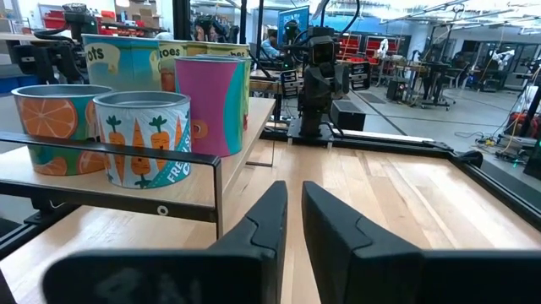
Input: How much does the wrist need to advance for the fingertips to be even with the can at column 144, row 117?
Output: 8 cm
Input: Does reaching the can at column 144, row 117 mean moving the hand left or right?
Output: left
